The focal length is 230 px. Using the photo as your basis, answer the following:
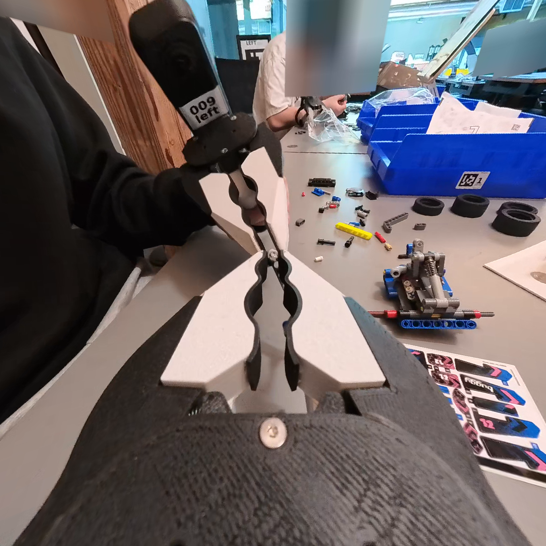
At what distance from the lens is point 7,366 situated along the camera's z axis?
20.0cm

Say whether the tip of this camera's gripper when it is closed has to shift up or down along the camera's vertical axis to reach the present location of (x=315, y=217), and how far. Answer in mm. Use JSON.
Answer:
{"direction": "up", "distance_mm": 79}

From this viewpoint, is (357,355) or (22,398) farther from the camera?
(22,398)

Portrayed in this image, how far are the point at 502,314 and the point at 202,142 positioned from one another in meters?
0.329

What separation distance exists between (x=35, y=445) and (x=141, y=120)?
2.708 feet

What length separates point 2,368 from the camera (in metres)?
0.198

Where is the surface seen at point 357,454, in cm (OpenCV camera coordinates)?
(1.7, 3.7, 4.6)

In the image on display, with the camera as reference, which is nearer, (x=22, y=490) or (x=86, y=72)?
(x=22, y=490)

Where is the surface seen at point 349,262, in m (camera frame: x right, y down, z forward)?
(0.098, -0.014, 0.291)

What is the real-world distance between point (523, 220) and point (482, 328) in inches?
8.23

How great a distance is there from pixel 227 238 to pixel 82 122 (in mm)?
232

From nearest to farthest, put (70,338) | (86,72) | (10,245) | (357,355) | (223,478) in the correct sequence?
(223,478), (357,355), (10,245), (70,338), (86,72)

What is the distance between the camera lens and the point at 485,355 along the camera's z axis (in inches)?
7.50

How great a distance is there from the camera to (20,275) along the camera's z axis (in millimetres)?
212

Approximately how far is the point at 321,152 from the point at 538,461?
72.6cm

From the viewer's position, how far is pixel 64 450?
0.151m

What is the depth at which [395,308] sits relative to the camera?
0.758 feet

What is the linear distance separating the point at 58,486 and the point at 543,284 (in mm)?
388

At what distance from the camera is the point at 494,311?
22.3cm

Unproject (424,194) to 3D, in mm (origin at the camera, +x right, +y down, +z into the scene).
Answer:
(282, -147, 427)

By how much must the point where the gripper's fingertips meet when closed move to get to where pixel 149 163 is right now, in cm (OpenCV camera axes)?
(-41.4, -35.1, 61.4)

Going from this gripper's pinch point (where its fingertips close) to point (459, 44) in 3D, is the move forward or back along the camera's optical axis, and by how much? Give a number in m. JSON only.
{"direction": "forward", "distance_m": 0.721}

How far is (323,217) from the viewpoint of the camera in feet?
1.256

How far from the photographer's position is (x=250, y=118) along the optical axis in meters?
0.209

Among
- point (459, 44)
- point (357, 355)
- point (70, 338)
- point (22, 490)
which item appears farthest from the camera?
point (459, 44)

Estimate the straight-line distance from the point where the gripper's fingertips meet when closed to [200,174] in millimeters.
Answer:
111

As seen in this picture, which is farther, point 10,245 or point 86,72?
point 86,72
